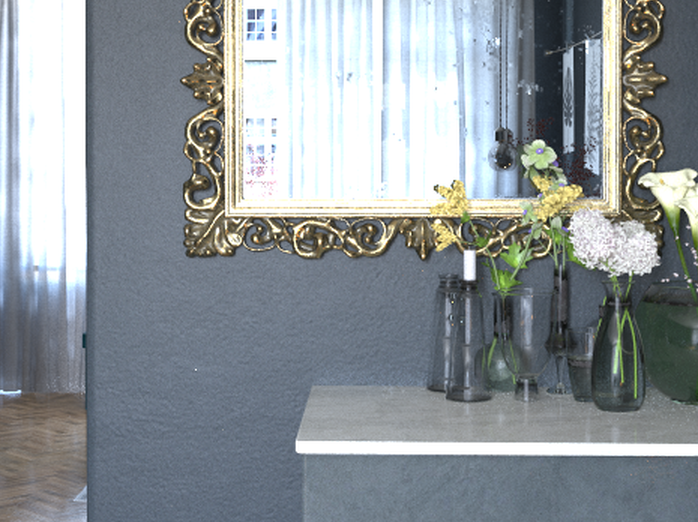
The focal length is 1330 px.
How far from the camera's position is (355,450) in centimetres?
235

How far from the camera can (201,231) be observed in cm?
292

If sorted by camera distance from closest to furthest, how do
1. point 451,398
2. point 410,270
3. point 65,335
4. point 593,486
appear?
1. point 593,486
2. point 451,398
3. point 410,270
4. point 65,335

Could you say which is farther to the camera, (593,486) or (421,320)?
(421,320)

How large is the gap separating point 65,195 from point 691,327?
6.53 m

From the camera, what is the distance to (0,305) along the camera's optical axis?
8747 mm

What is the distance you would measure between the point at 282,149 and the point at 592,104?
681mm

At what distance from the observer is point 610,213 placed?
9.50ft

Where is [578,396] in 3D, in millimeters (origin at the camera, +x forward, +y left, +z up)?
(2754, -470, -277)

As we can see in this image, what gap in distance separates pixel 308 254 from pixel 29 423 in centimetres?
516

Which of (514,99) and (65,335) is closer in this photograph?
(514,99)

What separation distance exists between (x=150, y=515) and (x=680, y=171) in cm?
138

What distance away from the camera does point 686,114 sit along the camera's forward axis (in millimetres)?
2912

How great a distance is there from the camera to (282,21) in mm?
2894

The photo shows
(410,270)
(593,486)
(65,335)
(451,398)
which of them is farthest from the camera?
(65,335)

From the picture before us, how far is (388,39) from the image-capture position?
2.89 m

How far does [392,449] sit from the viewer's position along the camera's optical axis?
235 centimetres

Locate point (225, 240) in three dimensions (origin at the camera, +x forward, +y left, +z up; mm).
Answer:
(2926, 271, 45)

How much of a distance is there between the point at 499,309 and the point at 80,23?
6.35 metres

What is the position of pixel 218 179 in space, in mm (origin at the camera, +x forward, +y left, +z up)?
(2904, 286, 180)

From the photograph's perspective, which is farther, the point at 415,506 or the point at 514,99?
the point at 514,99

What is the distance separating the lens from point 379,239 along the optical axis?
2.94 metres

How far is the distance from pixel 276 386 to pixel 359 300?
0.87 ft
